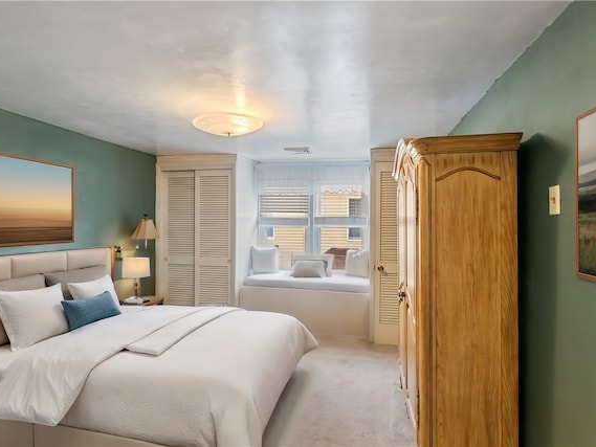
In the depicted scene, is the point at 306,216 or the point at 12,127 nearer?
the point at 12,127

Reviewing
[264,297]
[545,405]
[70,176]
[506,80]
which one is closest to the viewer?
[545,405]

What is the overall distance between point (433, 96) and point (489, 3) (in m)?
1.08

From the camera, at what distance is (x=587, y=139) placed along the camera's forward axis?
1.23 metres

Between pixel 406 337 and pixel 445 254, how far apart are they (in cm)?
103

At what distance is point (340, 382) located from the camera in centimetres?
320

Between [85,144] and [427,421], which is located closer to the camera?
[427,421]

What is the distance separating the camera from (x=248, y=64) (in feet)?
6.37

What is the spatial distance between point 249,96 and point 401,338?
2.23m

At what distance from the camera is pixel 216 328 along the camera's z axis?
2834 millimetres

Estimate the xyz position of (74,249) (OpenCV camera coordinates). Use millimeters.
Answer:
(-2205, 259, 3513)

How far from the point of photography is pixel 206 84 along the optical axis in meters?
2.24

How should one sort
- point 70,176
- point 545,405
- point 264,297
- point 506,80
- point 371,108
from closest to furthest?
point 545,405, point 506,80, point 371,108, point 70,176, point 264,297

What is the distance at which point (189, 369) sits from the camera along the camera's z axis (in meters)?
2.08

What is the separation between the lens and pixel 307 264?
4.84 meters

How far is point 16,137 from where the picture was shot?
2955 mm

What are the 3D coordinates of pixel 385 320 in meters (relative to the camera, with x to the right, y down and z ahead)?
(1.06, 1.17, 4.21)

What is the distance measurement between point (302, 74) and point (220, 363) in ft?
5.95

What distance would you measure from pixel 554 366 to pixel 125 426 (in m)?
2.17

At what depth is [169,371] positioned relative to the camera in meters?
2.06

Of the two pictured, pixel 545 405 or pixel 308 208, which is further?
pixel 308 208

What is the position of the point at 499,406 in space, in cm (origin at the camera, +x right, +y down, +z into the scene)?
(99, 90, 172)

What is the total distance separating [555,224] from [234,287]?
3.89 meters
